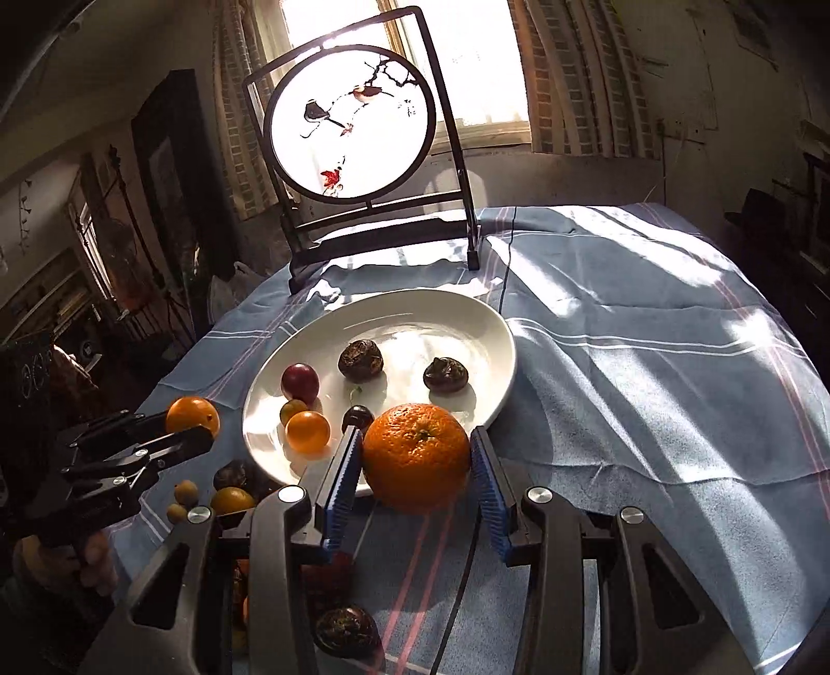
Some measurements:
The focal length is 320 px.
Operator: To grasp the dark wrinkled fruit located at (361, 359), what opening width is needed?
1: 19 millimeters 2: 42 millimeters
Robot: 2
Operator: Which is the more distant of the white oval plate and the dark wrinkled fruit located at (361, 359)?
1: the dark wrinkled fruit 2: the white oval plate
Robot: 2
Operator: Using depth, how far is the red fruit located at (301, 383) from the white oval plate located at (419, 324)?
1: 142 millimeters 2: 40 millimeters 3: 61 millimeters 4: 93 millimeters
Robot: 1
